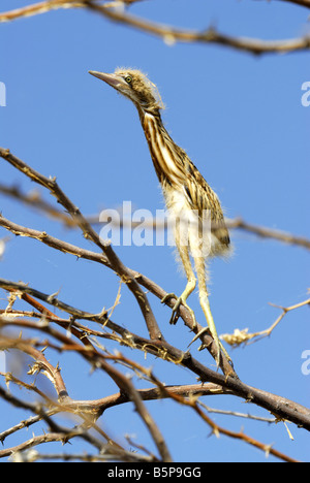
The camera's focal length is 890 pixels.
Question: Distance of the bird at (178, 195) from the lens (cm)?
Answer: About 86.2 cm.

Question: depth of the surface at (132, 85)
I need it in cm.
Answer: It's 91.3 cm away.

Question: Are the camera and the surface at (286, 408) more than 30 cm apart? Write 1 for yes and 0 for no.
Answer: 1

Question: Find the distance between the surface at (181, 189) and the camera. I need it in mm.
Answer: Close to 864 mm.

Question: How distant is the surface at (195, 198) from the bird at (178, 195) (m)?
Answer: Best guess: 0.017 m.

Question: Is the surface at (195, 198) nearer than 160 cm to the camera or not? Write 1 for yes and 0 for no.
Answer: 1

